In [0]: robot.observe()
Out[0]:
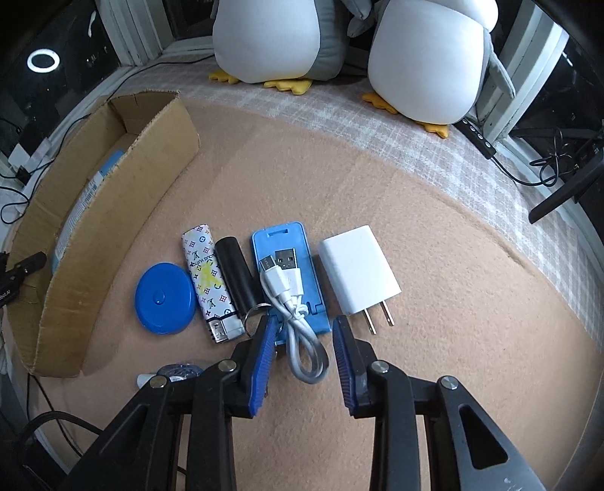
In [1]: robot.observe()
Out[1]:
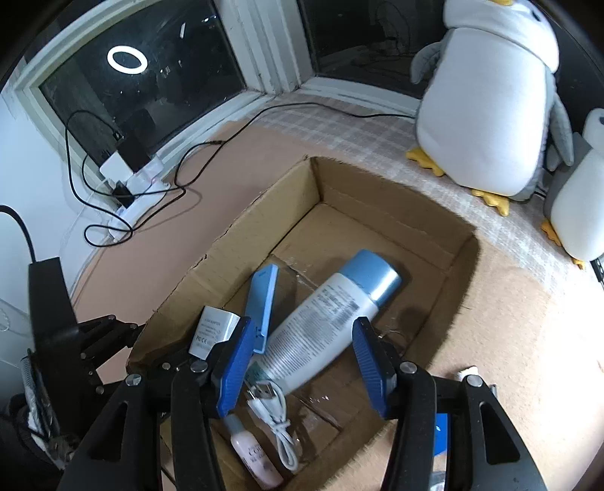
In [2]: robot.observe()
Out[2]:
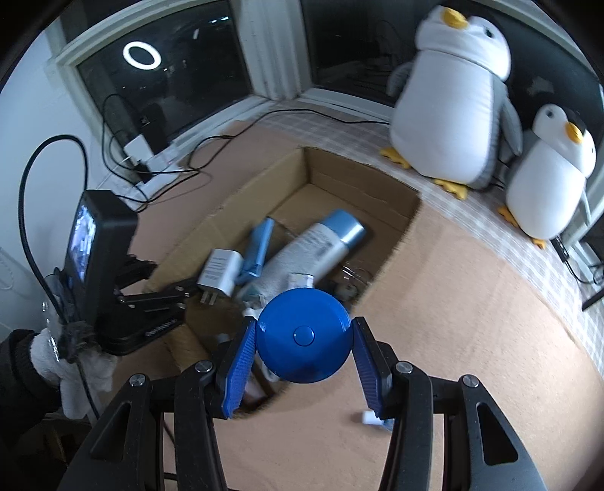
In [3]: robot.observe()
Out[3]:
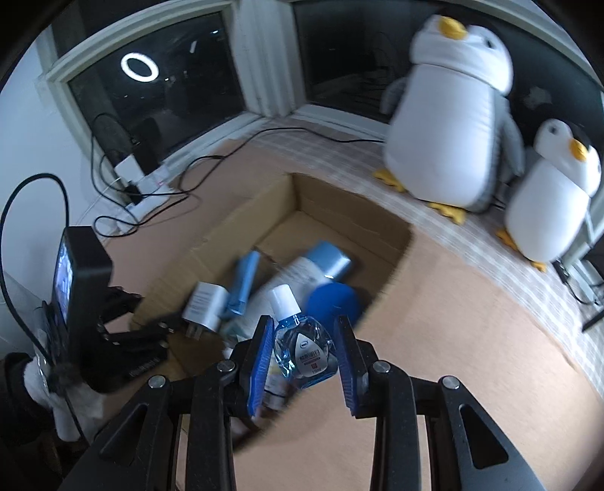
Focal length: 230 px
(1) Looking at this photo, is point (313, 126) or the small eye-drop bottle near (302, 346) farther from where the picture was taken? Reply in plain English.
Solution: Between point (313, 126) and the small eye-drop bottle near (302, 346), the greater distance from the camera belongs to point (313, 126).
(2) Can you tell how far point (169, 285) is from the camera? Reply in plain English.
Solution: Point (169, 285) lies at roughly 0.215 m from the camera.
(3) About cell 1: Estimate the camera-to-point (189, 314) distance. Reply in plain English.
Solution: Point (189, 314) sits 0.183 m from the camera.
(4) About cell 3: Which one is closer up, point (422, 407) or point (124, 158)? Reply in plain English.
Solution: Of the two, point (422, 407) and point (124, 158), the one nearest the camera is point (422, 407).
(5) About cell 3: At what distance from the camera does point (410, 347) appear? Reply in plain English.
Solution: The range from the camera to point (410, 347) is 0.204 m.
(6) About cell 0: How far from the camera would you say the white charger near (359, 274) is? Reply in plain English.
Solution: The range from the camera to the white charger near (359, 274) is 0.131 m.
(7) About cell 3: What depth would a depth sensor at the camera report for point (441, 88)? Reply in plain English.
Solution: Looking through the camera, point (441, 88) is about 0.176 m away.
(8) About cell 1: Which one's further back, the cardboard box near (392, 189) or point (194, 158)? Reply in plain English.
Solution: Comparing the cardboard box near (392, 189) with point (194, 158), the object at greater depth is point (194, 158).
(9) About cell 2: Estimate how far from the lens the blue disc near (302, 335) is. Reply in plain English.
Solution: The camera is separated from the blue disc near (302, 335) by 0.112 m.
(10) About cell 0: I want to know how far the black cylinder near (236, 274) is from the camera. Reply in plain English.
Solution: The black cylinder near (236, 274) appears at a camera distance of 0.140 m.
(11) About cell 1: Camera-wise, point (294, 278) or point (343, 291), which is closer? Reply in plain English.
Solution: Of point (294, 278) and point (343, 291), the camera is closer to point (343, 291).
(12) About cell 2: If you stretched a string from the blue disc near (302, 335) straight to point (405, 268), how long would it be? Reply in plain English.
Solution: Going straight from the blue disc near (302, 335) to point (405, 268) covers 0.174 m.
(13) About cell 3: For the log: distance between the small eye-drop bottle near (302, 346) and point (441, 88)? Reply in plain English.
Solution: The distance from the small eye-drop bottle near (302, 346) to point (441, 88) is 0.296 m.
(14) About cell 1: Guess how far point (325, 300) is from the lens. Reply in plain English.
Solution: Measured from the camera, point (325, 300) is 0.165 m away.
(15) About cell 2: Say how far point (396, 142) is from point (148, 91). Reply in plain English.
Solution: The distance of point (396, 142) from point (148, 91) is about 0.490 m.
